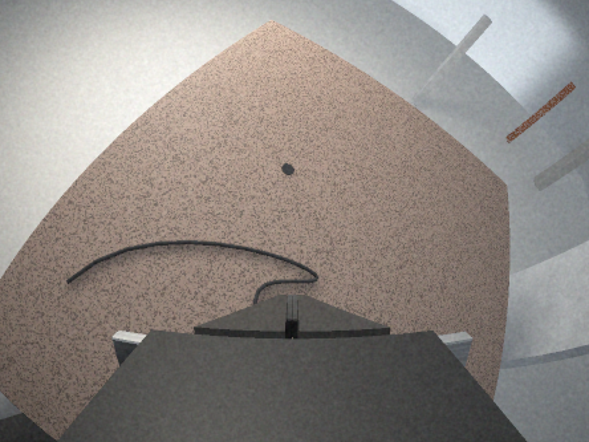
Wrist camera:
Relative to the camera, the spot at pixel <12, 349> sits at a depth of twenty-five centimetres.
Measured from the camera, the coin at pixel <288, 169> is fifty-two centimetres away.
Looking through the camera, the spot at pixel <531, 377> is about one hundred forty-four centimetres away.
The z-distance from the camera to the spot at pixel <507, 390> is one hundred thirty-four centimetres.
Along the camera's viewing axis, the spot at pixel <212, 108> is fifty-two centimetres out.
